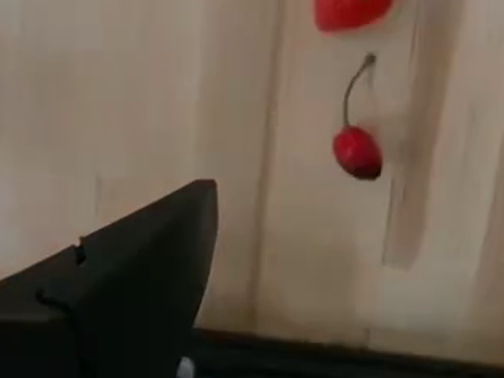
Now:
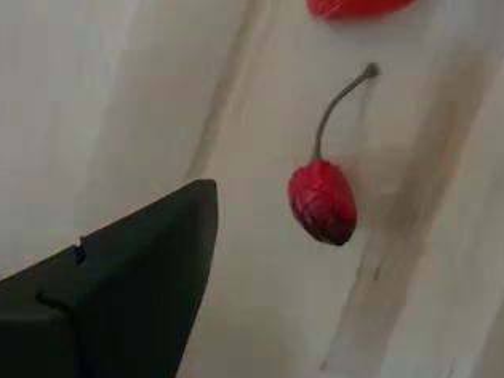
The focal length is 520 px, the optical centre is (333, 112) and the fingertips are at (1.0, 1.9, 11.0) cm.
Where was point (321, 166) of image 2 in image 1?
[351, 131]
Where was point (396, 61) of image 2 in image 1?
[385, 46]
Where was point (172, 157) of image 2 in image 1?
[249, 141]
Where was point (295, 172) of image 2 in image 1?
[334, 137]
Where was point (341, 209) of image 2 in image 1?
[370, 156]
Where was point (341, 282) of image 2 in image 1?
[381, 204]
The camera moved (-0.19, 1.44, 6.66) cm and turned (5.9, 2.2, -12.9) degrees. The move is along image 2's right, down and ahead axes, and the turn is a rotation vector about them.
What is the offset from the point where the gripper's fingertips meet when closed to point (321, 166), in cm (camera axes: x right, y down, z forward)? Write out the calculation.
In image 1: (351, 131)
Lens distortion: small
With the camera's turn undone = (351, 131) rotated by (-5.9, -2.2, 12.9) degrees = (320, 186)
Shift in y = 186 - 166 = 20 px
Pixels from centre = 186 - 112 = 74 px
Depth = (focal length × move down - pixels from centre × move ahead) / shift = (520 × 1.44 - 74 × 6.66) / 20 = (748.8 - 492.84) / 20 = 255.96 / 20 = 12.8 cm
Right of the camera = (x - centre x) × depth / focal length = (321 - 333) × 12.8 / 520 = -0.3 cm
Down from the camera = (y - centre y) × depth / focal length = (166 - 112) × 12.8 / 520 = 1.3 cm
Offset = (right, down, depth) - fingertips = (-0.3, 1.3, 12.8) - (1.0, 1.9, 11.0) = (-1.3, -0.6, 1.8) cm
Would the fingertips close on that exact spot? no
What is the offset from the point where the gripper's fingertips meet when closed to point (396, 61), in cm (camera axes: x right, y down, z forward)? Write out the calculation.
In image 1: (385, 46)
Lens distortion: small
With the camera's turn undone = (385, 46) rotated by (-5.9, -2.2, 12.9) degrees = (372, 110)
Shift in y = 110 - 61 = 49 px
Pixels from centre = 110 - 112 = -2 px
Depth = (focal length × move down - pixels from centre × move ahead) / shift = (520 × 1.44 - (-2) × 6.66) / 49 = (748.8 - (-13.32)) / 49 = 762.12 / 49 = 15.6 cm
Right of the camera = (x - centre x) × depth / focal length = (396 - 333) × 15.6 / 520 = 1.9 cm
Down from the camera = (y - centre y) × depth / focal length = (61 - 112) × 15.6 / 520 = -1.5 cm
Offset = (right, down, depth) - fingertips = (1.9, -1.5, 15.6) - (1.0, 1.9, 11.0) = (0.9, -3.4, 4.6) cm
Would the fingertips close on that exact spot? no
